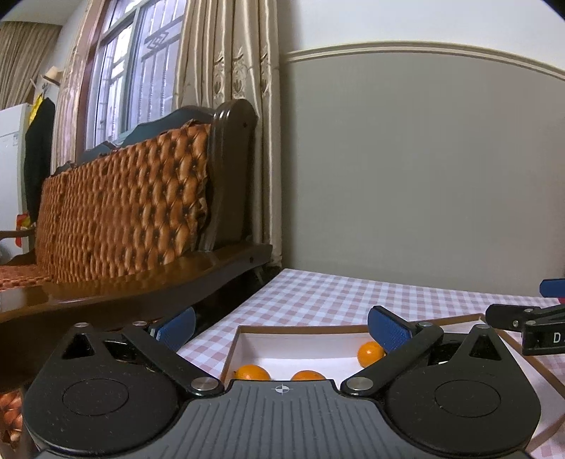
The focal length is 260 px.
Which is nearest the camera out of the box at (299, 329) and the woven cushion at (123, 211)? box
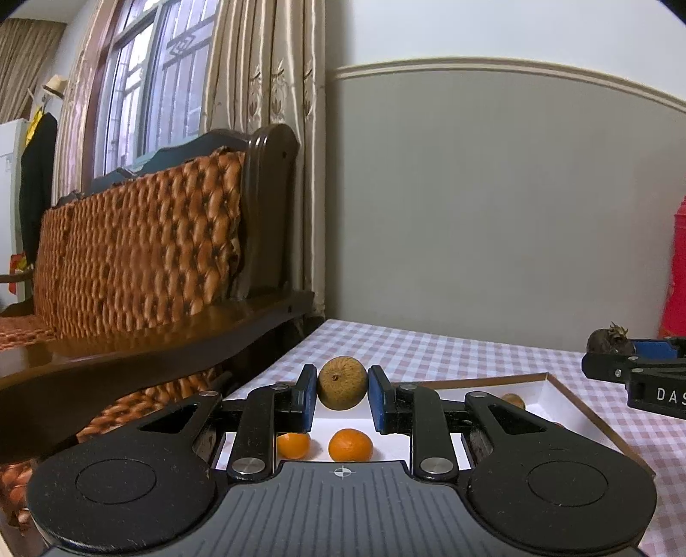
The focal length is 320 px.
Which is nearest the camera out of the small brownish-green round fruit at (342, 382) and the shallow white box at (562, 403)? small brownish-green round fruit
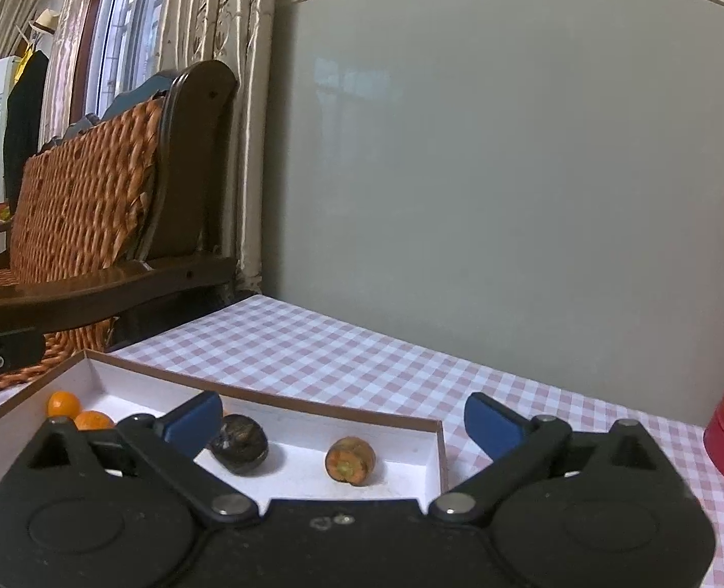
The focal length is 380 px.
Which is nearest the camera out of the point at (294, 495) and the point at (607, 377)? point at (294, 495)
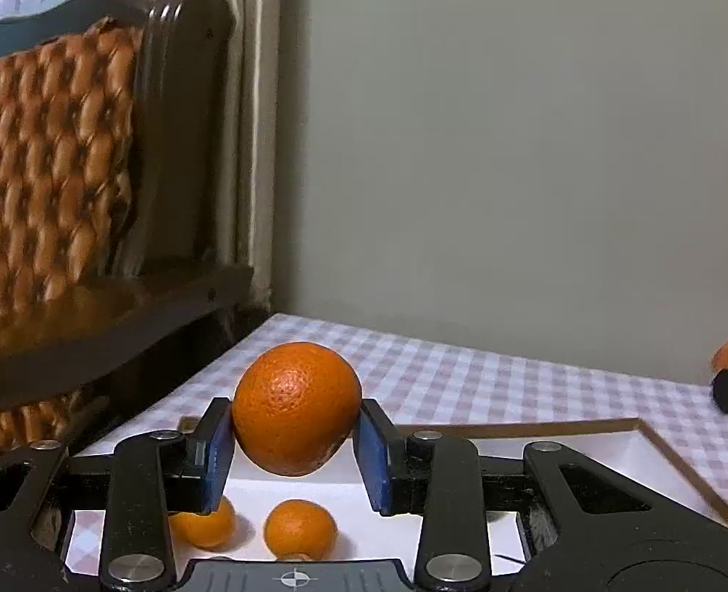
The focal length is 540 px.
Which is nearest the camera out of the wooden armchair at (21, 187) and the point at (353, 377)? point at (353, 377)
